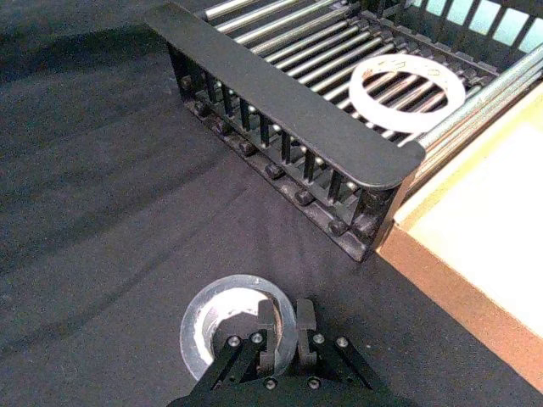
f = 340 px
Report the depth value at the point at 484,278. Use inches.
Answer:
8.0 inches
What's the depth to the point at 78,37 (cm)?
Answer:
39.2 centimeters
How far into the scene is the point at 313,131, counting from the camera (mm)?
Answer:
158 millimeters
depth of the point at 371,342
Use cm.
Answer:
18.5 centimeters
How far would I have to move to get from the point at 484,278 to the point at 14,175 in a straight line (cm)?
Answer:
35.0 centimeters
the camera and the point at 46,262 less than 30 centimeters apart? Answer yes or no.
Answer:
yes
